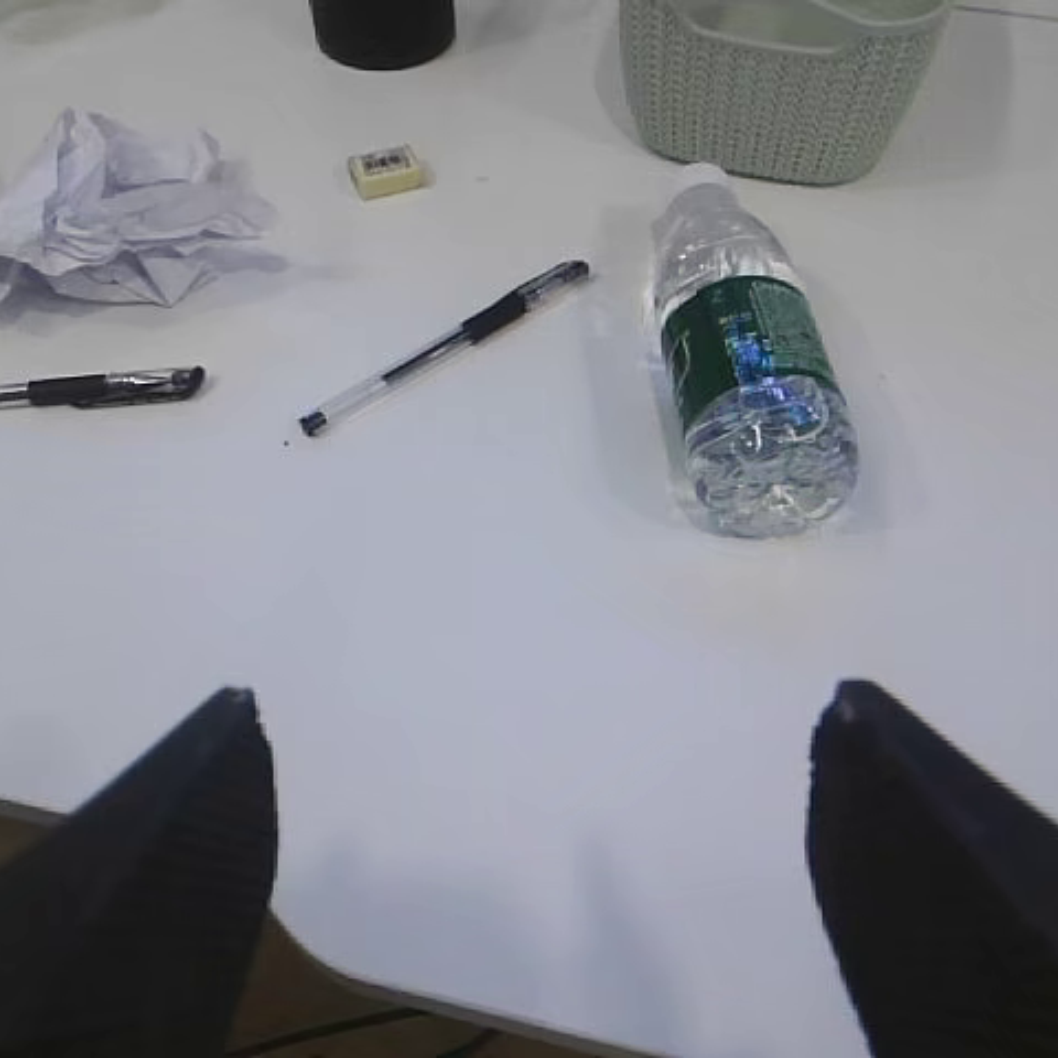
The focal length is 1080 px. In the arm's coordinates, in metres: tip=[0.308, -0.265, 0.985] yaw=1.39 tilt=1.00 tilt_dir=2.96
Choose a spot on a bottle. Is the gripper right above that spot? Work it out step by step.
Bottle: at (746, 364)
Going straight down, the gripper lands at: (525, 997)
Gap right in the image ~ 0.077 m
Gap up in the image ~ 0.191 m
Image right, in the arm's axes = (cos(yaw), sin(yaw)) = (cos(1.39), sin(1.39)) = (0.180, 0.984)
Image up, in the arm's axes = (-sin(yaw), cos(yaw)) = (-0.984, 0.180)
Move = gap right * image right + gap up * image up = 0.077 * (0.180, 0.984) + 0.191 * (-0.984, 0.180) = (-0.174, 0.110) m
Target = tip + move = (0.308, -0.265) + (-0.174, 0.110) = (0.134, -0.155) m
Length of the move = sqrt((-0.174)**2 + 0.110**2) = 0.206 m
Lined up (within 0.02 m)? 0.206 >= 0.02, so no
